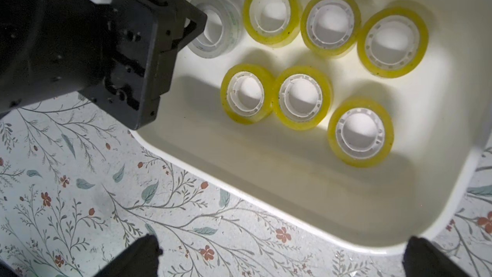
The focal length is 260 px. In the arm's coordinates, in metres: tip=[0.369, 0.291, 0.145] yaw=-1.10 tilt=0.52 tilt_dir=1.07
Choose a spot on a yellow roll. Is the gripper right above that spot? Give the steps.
Yellow roll: at (387, 62)
Where the gripper would land: (335, 161)
Gap right in the picture ≈ 0.039 m
Gap up in the picture ≈ 0.075 m
Picture right, in the arm's axes = (cos(yaw), sin(yaw)) = (cos(-1.10), sin(-1.10)) = (0.454, -0.891)
Picture up, in the arm's axes = (-sin(yaw), cos(yaw)) = (0.891, 0.454)
Move = gap right × picture right + gap up × picture up = 0.039 × (0.454, -0.891) + 0.075 × (0.891, 0.454) = (0.085, -0.001) m
New position = tip + move = (0.369, 0.291) + (0.085, -0.001) = (0.454, 0.290) m
Distance to move = √(0.085² + (-0.001)²) = 0.085 m
Lined up (within 0.02 m)? 0.085 ≥ 0.02, so no
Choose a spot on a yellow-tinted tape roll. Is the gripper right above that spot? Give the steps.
Yellow-tinted tape roll: at (361, 151)
Where the gripper would land: (335, 161)
Gap right in the picture ≈ 0.022 m
Gap up in the picture ≈ 0.011 m
Picture right, in the arm's axes = (cos(yaw), sin(yaw)) = (cos(-1.10), sin(-1.10)) = (0.454, -0.891)
Picture up, in the arm's axes = (-sin(yaw), cos(yaw)) = (0.891, 0.454)
Move = gap right × picture right + gap up × picture up = 0.022 × (0.454, -0.891) + 0.011 × (0.891, 0.454) = (0.020, -0.015) m
New position = tip + move = (0.369, 0.291) + (0.020, -0.015) = (0.389, 0.276) m
Distance to move = √(0.020² + (-0.015)²) = 0.025 m
Lined up (within 0.02 m)? 0.025 ≥ 0.02, so no
